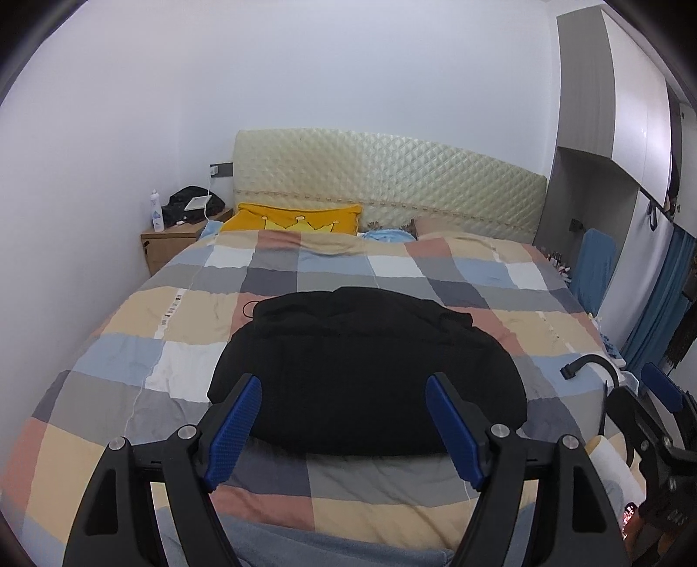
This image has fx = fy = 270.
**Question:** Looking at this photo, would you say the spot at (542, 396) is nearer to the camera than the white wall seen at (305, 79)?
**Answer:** yep

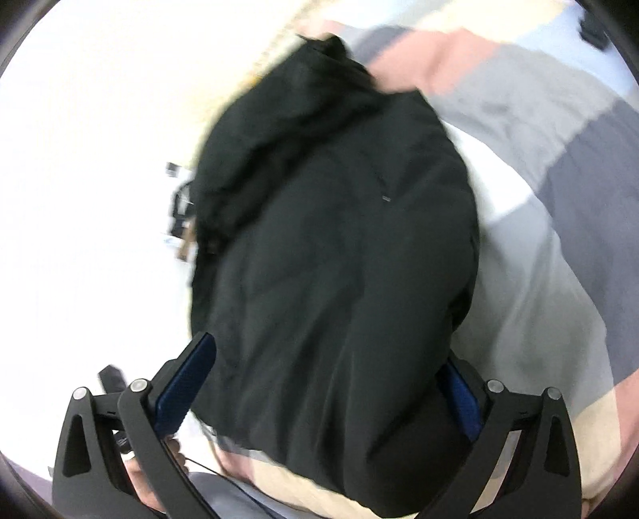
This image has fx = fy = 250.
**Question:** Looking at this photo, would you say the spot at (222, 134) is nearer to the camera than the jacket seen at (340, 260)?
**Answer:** nope

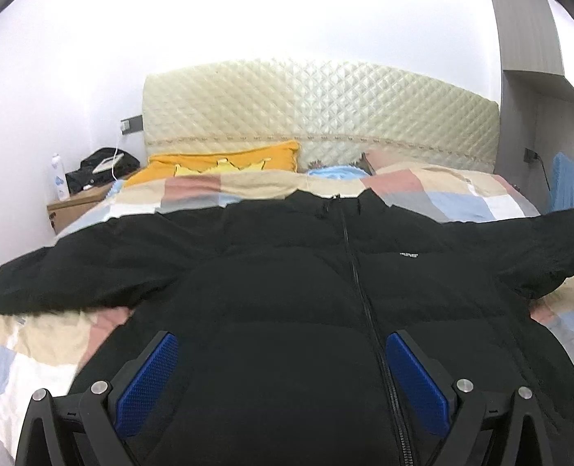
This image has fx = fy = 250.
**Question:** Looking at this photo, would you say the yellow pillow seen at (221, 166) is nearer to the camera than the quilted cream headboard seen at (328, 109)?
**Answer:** yep

